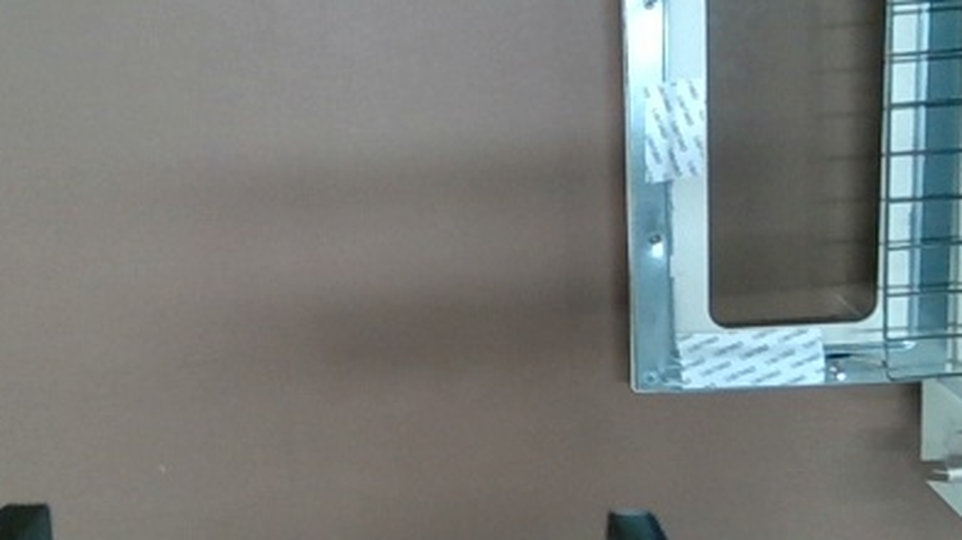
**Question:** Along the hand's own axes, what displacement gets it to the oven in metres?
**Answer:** right by 0.253, up by 0.099, forward by 0.324

